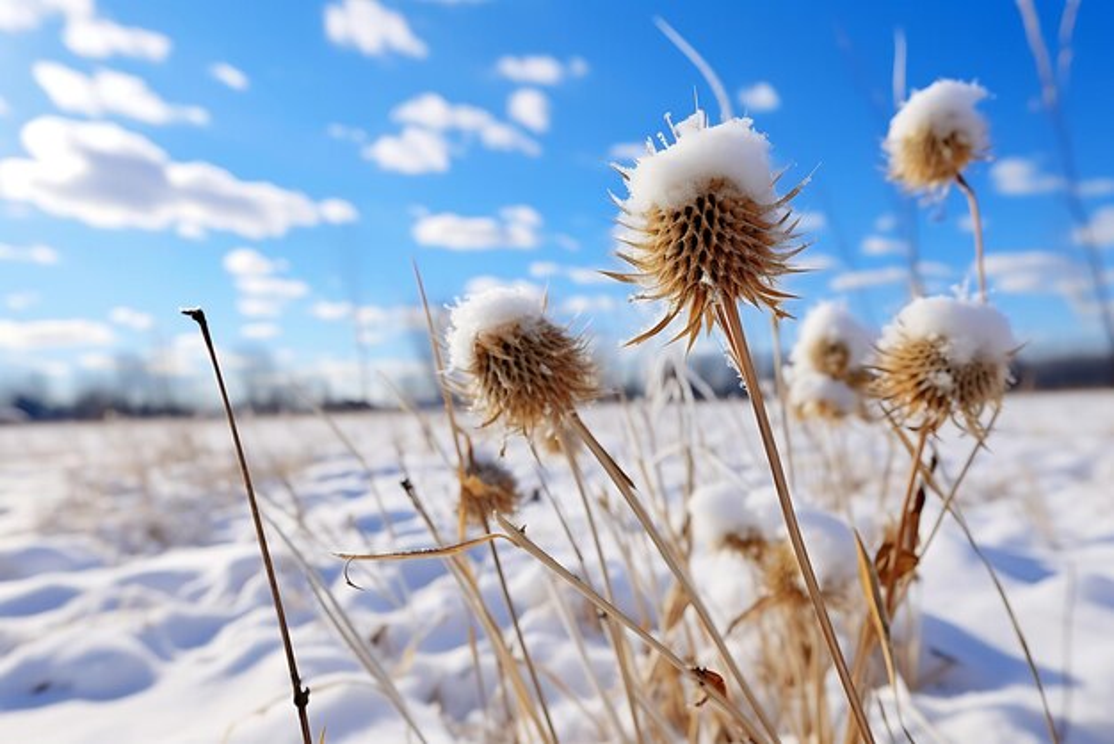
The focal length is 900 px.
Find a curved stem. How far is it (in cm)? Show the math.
Position in the image: (976, 230)
Edge pixels: (961, 173), (984, 301)
Size in pixels = sqrt((984 - 961)^2 + (301 - 173)^2) = 130 px
Real size ≈ 5.5 cm
Depth = focal length * real size / size in pixels = 900 * 5.5 / 130 = 38.1 cm
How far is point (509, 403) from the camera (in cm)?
26.2
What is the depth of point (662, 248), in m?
0.228
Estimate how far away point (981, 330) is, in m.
0.298
